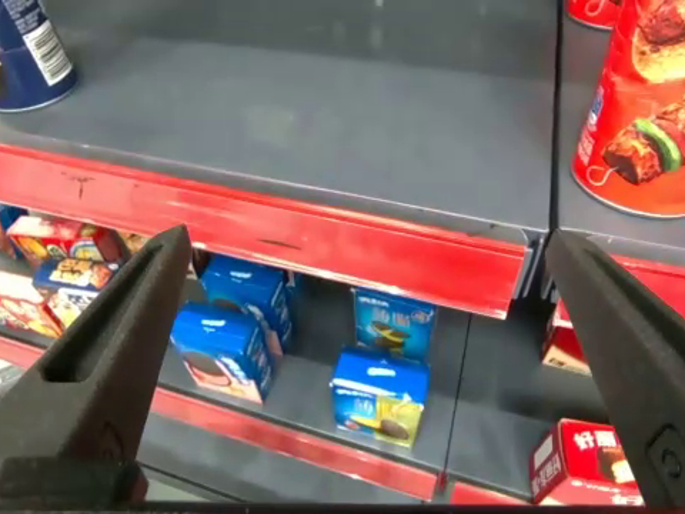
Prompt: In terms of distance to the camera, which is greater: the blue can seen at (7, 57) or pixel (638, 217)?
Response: the blue can seen at (7, 57)

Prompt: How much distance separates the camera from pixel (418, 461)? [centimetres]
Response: 57.3 centimetres

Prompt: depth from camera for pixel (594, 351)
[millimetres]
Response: 101 millimetres

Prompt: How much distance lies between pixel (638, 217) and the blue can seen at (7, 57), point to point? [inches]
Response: 15.1 inches

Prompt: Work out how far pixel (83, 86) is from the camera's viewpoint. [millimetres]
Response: 342 millimetres

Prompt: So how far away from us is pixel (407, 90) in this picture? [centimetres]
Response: 31.5 centimetres

